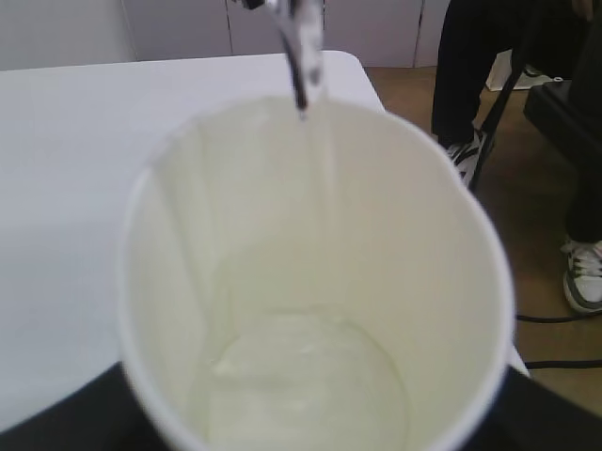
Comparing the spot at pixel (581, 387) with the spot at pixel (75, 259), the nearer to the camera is the spot at pixel (75, 259).
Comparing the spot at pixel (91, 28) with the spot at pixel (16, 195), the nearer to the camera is the spot at pixel (16, 195).
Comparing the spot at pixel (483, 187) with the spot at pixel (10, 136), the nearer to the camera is the spot at pixel (10, 136).
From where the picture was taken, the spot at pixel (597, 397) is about 90.3 cm away.
